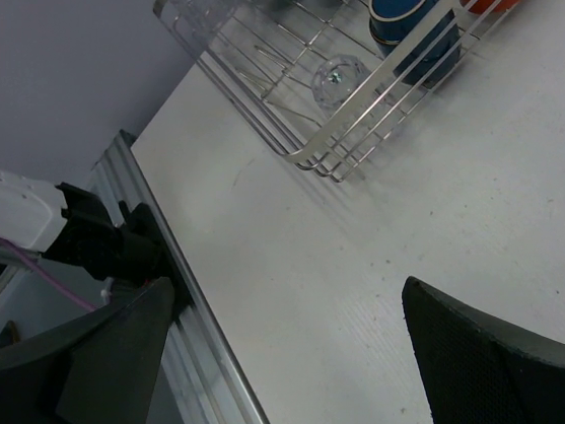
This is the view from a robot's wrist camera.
Q1. Any idea how far the point at [504, 125] is from the point at [438, 372] in centimeters?
A1. 29.0 cm

Q2. does the point at [438, 372] exceed 8 cm in distance from the camera
(Y/N)
A2. Y

Q3. Estimate how far the point at [217, 405] lies from the point at [9, 38] in the physical scene. Give it in centimeters.
A3. 56.2 cm

Q4. The point at [504, 125]: more than 20 cm from the lens or not? (Y/N)
A4. Y

Q5. Which of the point at [217, 405] and the point at [454, 149] is at the greater distance from the camera?
A5. the point at [217, 405]

Q6. I need the depth offset of the point at [9, 38] relative to the point at [421, 121], please. Give it in centimeters.
A6. 18.1 cm

Q7. Let me know the depth of the point at [483, 26]. Give it in centimeters.
A7. 37.4 cm

